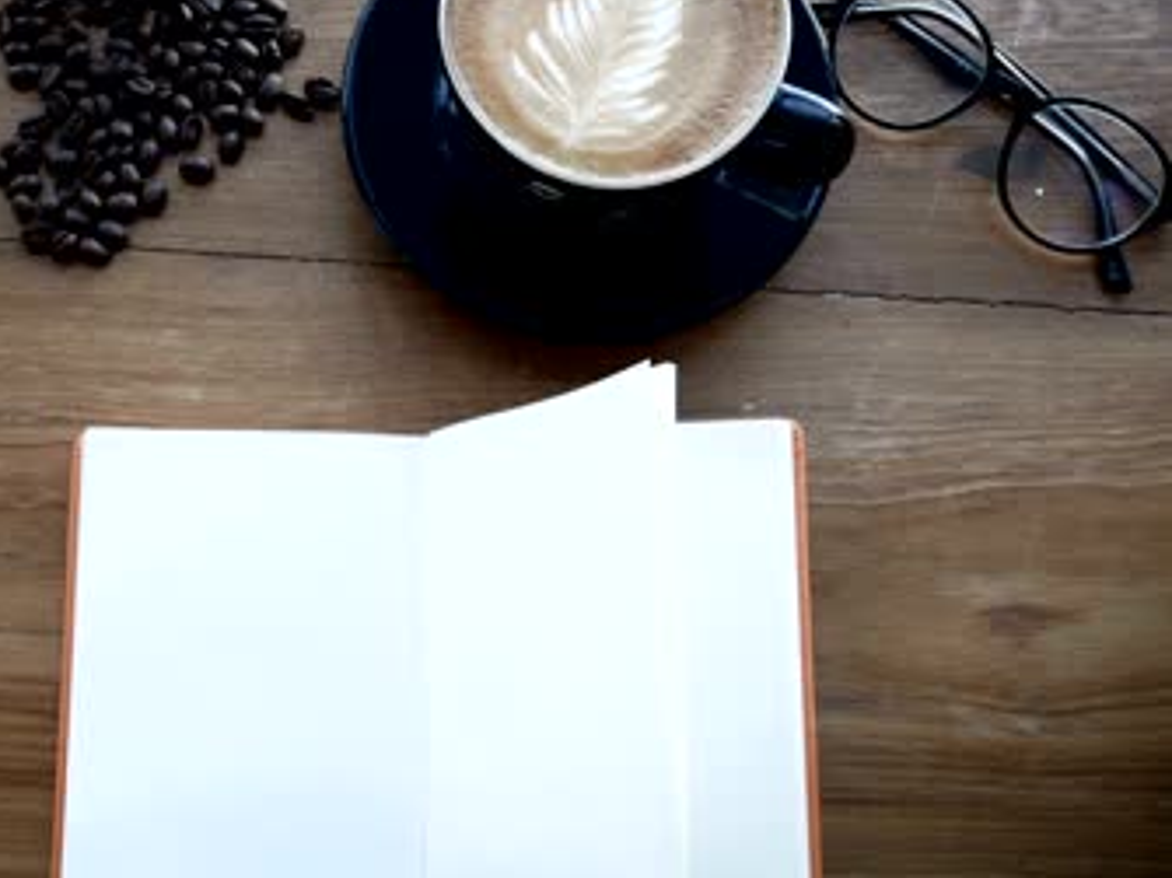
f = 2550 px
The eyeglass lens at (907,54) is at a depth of 78.5 cm.
